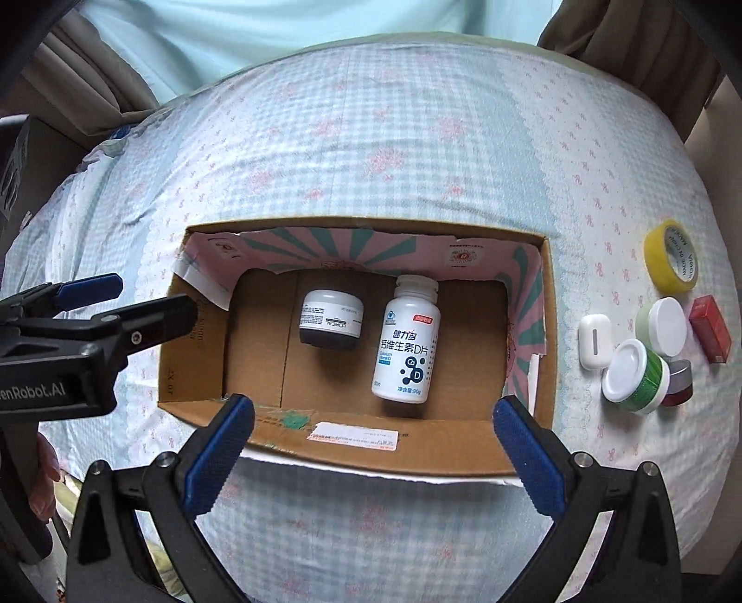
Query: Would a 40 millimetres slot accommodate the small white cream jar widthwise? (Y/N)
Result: N
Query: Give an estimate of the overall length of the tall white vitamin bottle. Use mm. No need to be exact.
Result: 106
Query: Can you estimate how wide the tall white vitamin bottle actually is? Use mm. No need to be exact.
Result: 47
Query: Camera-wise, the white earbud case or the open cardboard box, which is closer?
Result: open cardboard box
